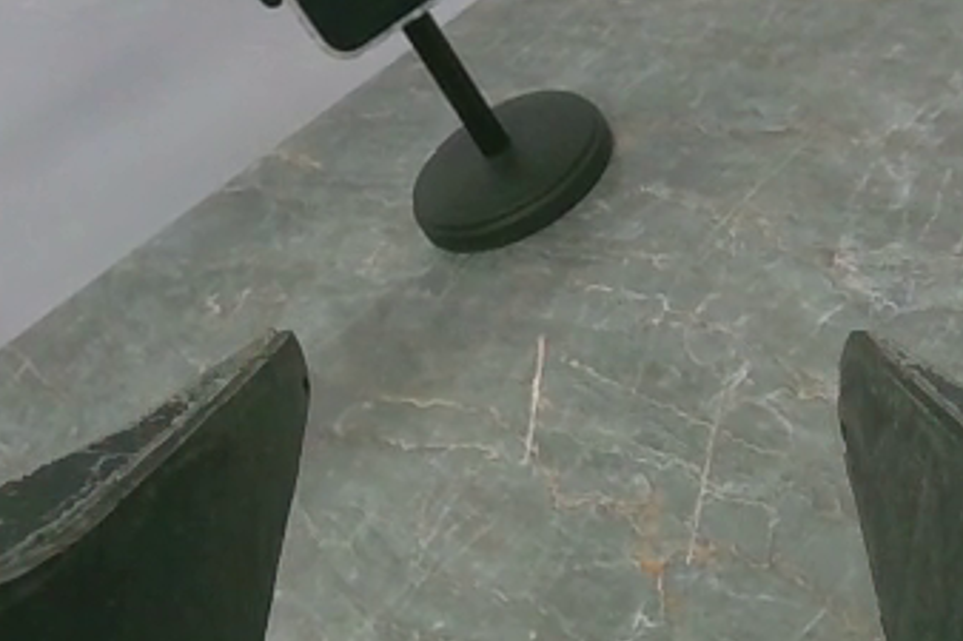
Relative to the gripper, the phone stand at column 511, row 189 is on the left.
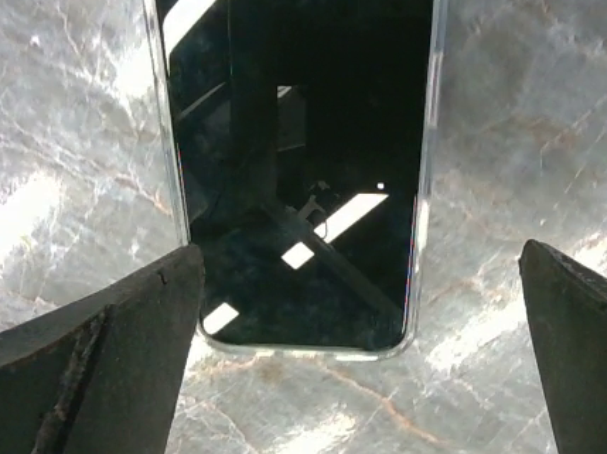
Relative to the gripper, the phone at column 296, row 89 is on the left.
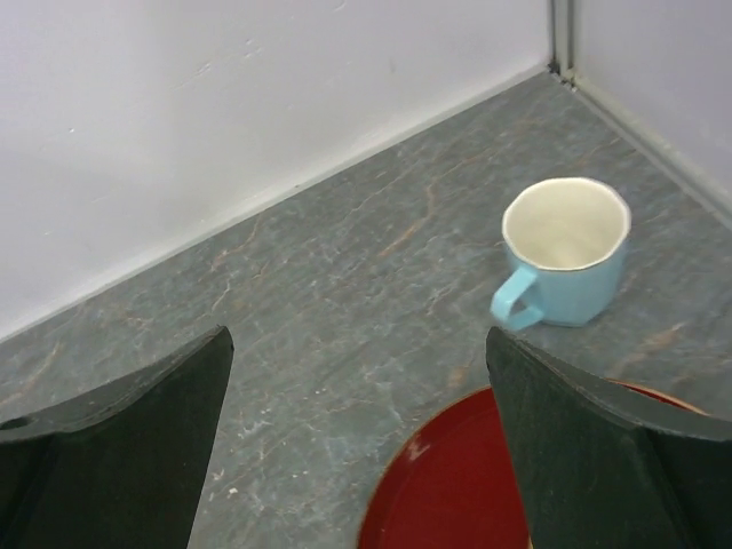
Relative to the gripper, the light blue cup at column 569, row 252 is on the right.
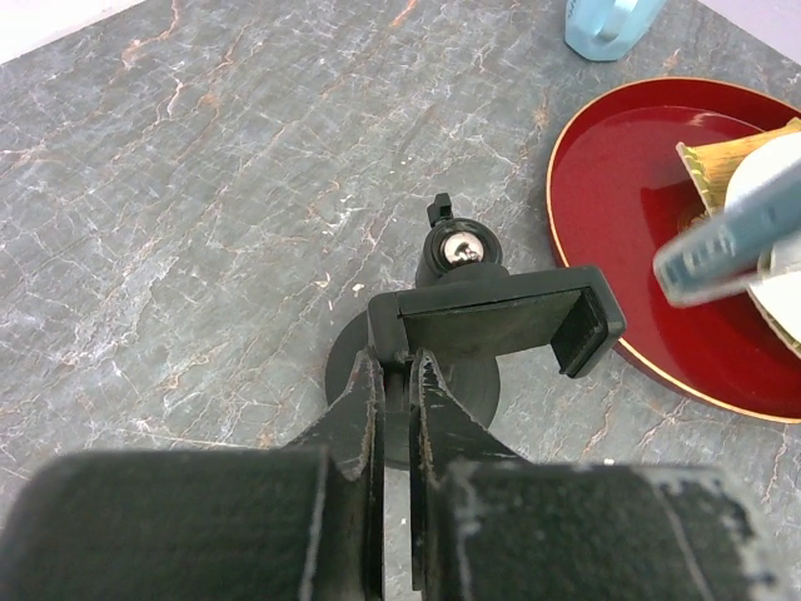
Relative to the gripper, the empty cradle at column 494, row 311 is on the right.
